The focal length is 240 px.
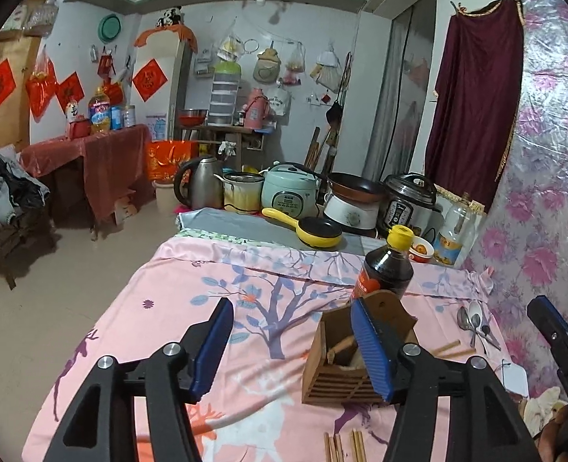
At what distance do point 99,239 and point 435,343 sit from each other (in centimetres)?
203.7

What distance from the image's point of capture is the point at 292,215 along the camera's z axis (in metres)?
0.902

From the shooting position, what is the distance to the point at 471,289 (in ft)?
1.975

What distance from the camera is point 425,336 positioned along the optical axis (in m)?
0.442

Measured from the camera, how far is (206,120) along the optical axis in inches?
75.06

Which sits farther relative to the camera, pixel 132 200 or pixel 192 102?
pixel 192 102

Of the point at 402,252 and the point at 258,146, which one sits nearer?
the point at 402,252

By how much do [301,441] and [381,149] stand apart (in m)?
2.335

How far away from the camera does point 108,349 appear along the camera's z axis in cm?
30.8

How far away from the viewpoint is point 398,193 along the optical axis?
89.3 centimetres

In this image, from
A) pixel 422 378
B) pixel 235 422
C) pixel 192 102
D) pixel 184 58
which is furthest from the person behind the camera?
pixel 192 102

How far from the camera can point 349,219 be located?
0.892 metres

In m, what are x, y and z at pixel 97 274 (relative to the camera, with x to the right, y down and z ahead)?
(-1.159, 0.249, 1.150)

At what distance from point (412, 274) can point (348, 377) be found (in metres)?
0.169

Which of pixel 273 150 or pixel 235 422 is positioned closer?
pixel 235 422

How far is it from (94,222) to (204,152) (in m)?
1.127

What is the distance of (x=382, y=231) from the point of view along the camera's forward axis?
95.7 cm

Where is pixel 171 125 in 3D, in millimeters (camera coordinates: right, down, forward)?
(-1093, -1028, 1997)

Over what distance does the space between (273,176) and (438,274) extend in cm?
69.1

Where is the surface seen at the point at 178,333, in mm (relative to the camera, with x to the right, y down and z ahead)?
(-196, 186, 387)

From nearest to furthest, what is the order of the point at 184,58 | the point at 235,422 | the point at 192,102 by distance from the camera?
the point at 235,422
the point at 184,58
the point at 192,102

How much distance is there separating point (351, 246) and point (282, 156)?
5.982 feet

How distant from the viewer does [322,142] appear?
2.280 m
